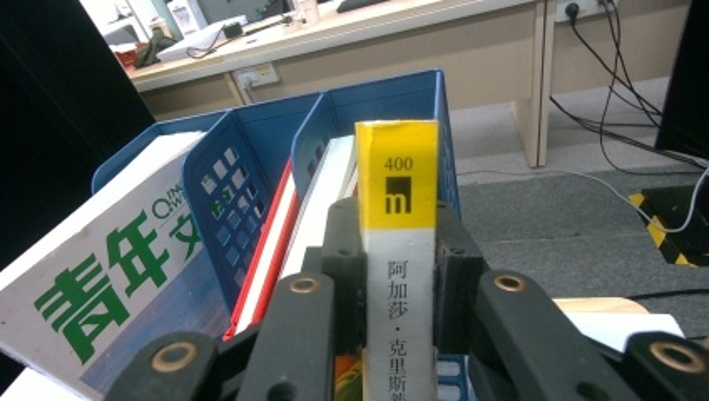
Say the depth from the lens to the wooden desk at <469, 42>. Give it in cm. 130.4 centimetres
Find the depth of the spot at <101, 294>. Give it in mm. 237 millimetres
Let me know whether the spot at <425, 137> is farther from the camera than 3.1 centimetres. Yes
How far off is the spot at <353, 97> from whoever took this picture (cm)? 26.7 centimetres
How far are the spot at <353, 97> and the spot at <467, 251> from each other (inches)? 8.3 inches
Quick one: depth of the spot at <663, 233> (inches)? 45.8 inches
